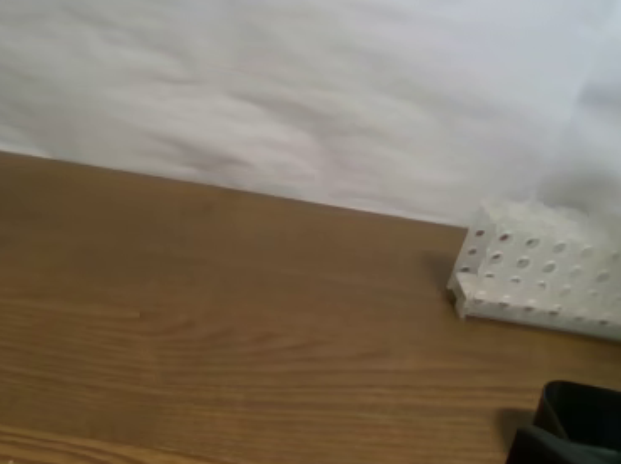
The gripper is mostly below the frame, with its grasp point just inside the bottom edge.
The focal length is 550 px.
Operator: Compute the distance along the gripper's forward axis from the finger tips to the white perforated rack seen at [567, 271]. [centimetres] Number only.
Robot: 34.3
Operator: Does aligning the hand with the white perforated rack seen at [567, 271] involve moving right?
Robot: Yep
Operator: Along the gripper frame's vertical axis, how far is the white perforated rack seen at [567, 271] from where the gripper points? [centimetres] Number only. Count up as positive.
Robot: -13.6
